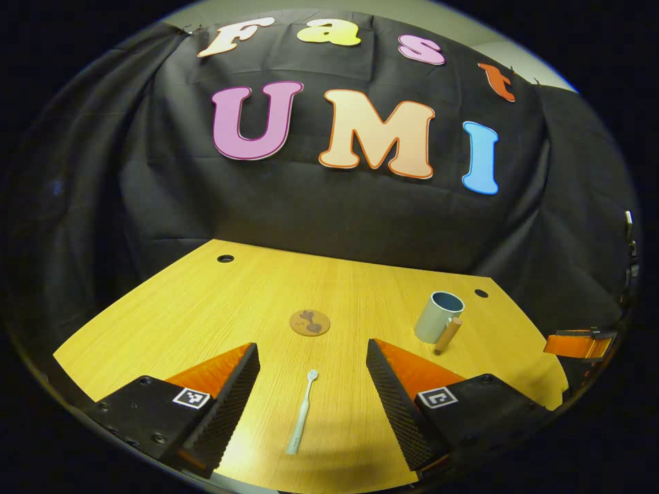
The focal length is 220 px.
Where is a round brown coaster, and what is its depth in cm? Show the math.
Position in the image: (309, 322)
Endpoints: (289, 323), (330, 323)
Size in pixels = 330 - 289 = 41 px
Real size ~ 8.1 cm
Distance = focal length * real size / size in pixels = 220 * 8.1 / 41 = 43.5 cm
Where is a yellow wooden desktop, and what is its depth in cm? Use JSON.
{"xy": [205, 309], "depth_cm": 40.8}
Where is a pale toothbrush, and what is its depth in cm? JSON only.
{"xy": [303, 411], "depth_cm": 21.8}
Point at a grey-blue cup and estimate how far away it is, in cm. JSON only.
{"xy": [438, 318], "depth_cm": 33.1}
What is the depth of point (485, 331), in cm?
36.8
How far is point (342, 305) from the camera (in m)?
0.476
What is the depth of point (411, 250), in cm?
68.1
